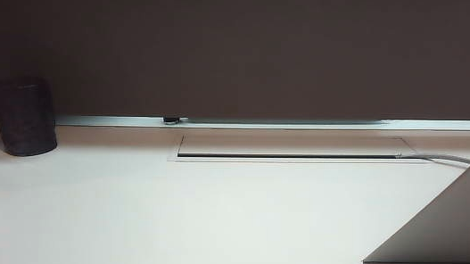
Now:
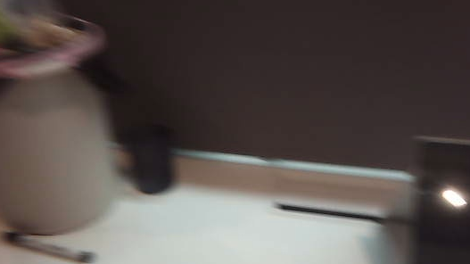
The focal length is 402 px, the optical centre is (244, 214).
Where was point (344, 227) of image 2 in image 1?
[257, 165]
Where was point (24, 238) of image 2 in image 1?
out of view
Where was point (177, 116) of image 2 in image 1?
[53, 72]
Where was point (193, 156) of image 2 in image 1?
[76, 123]
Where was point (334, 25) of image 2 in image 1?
out of view
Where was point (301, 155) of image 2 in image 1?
[202, 111]
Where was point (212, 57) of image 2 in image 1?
out of view
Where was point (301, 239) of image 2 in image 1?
[212, 178]
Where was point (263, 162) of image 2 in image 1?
[164, 123]
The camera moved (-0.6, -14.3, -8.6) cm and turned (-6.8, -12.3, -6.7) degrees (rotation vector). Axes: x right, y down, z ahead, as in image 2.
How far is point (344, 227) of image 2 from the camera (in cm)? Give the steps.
In image 1: (257, 165)
Lens distortion: small
With the camera's turn undone = (257, 165) rotated by (6.8, 12.3, 6.7) degrees = (356, 120)
Disparity in y = 120 - 227 = -107 px
Pixels from centre = 120 - 214 = -94 px
Depth = (focal length * move down - pixels from centre * move ahead) / disparity = (402 * (-14.3) - (-94) * (-8.6)) / (-107) = (-5748.6 - 808.4) / (-107) = -6557 / (-107) = 61.3 cm
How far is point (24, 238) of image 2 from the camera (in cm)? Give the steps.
In image 1: out of view, so can't triangulate
Depth: about 57.8 cm
